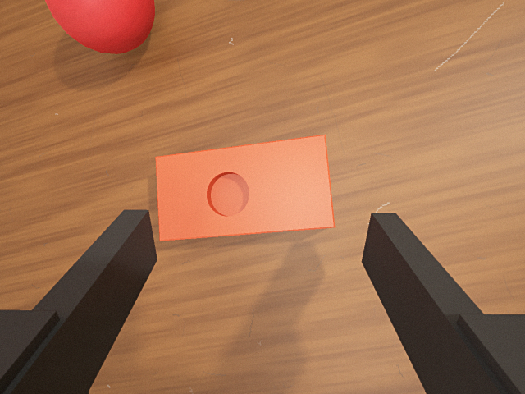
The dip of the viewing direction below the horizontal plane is 79 deg.
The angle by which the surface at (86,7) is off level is 50 deg.
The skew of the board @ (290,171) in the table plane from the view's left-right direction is 5 deg.
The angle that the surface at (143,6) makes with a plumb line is 1 deg.
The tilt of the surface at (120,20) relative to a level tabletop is 76 deg.
